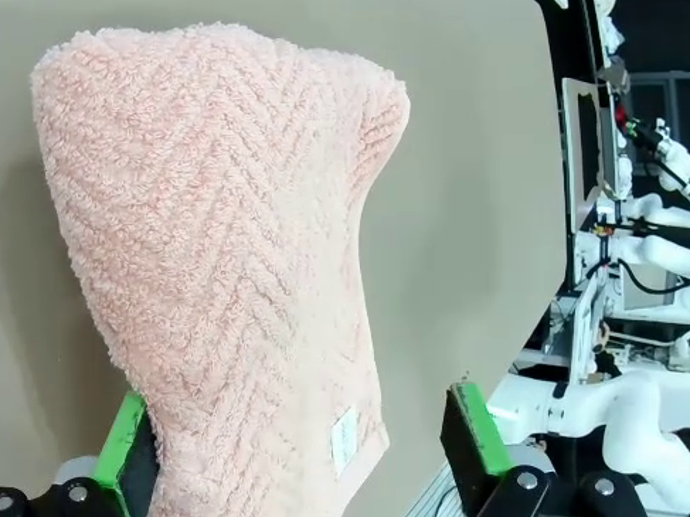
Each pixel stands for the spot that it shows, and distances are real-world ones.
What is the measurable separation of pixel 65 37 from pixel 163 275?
0.14 metres

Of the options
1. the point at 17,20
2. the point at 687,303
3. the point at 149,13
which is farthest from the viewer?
the point at 687,303

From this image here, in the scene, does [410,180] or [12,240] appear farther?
[410,180]

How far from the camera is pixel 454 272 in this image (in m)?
0.54

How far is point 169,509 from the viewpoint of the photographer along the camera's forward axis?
13.3cm

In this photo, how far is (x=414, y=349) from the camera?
0.47 metres

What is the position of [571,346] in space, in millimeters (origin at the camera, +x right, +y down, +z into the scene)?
(968, 370, 2028)

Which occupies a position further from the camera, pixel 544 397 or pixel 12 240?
pixel 544 397

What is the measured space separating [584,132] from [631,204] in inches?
30.41

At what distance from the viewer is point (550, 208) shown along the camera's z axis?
94.2 cm

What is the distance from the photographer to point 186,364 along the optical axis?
12.7 cm

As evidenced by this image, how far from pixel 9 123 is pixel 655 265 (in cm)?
217.3

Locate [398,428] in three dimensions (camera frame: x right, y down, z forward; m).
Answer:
(0.051, 0.156, 0.454)

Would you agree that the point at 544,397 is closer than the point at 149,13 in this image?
No

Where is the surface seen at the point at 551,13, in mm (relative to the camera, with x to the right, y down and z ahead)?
(1849, -2128, 3919)

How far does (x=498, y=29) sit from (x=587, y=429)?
2.571 feet

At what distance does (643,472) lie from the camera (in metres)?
0.85

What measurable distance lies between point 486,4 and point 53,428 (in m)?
0.69

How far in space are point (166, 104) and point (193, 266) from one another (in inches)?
1.58

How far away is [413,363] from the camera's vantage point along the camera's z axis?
47.0cm

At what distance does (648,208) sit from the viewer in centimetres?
248.2

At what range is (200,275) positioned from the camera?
12.4cm

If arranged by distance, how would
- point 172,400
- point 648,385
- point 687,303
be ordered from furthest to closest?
point 687,303
point 648,385
point 172,400
